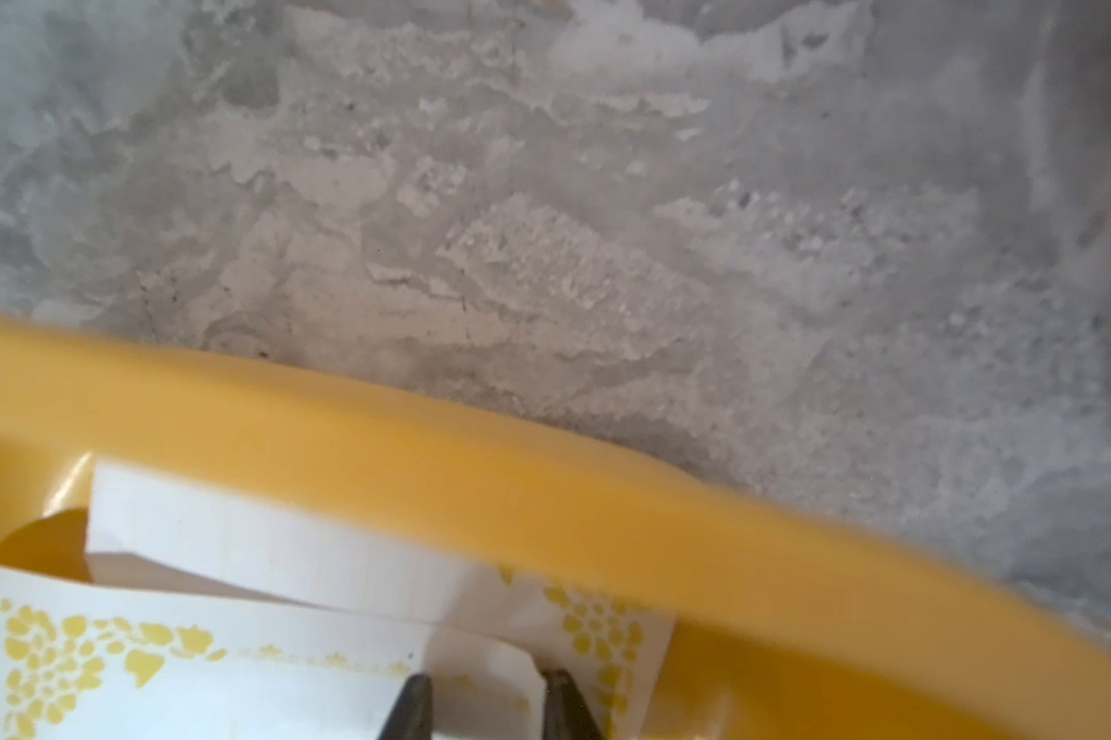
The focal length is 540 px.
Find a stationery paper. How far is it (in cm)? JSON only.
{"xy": [251, 546], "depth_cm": 8.8}
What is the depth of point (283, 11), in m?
0.089
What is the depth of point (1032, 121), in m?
0.079
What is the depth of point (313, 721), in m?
0.092
